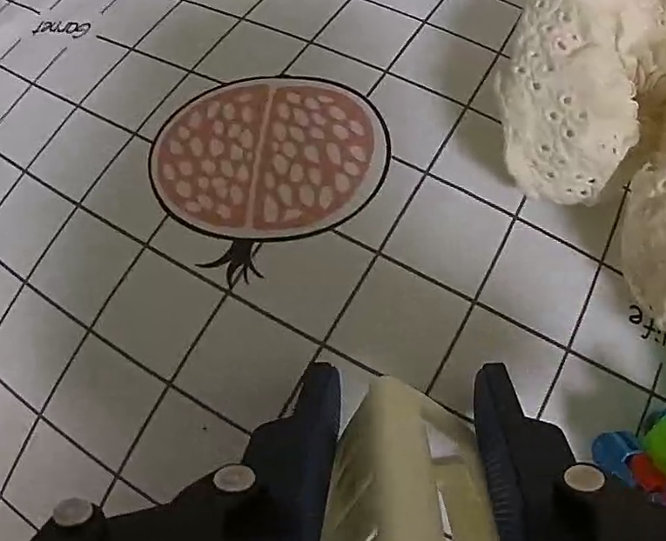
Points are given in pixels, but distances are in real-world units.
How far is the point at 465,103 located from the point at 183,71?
9.6 centimetres

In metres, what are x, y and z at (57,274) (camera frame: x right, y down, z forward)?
(-0.083, 0.002, 0.146)

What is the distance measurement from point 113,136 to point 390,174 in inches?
3.59

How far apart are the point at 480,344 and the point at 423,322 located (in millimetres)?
16

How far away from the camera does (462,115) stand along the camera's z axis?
0.161 metres

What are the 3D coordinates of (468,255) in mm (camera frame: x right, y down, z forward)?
(37, -4, 144)

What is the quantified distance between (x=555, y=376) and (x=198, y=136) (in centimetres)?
12.6

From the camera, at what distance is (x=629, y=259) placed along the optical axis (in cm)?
11.7

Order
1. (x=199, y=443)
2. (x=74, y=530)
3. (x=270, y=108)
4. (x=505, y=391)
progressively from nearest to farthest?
(x=74, y=530), (x=505, y=391), (x=199, y=443), (x=270, y=108)

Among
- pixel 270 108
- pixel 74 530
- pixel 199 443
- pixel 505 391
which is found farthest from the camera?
pixel 270 108

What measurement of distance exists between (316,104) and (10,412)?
5.24 inches

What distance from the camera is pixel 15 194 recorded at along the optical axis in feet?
0.511

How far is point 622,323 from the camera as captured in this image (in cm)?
13.5

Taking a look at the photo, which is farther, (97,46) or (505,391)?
(97,46)

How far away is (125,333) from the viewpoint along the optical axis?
0.139 meters

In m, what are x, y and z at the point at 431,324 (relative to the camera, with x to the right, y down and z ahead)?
(0.026, 0.014, 0.138)

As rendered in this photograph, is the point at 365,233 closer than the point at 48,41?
Yes

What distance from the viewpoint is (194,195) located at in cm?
15.3

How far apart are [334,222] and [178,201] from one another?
0.154ft

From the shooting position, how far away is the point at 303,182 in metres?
0.154

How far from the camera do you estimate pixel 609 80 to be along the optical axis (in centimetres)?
11.1

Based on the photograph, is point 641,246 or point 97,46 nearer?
point 641,246

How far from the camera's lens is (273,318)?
0.458 feet
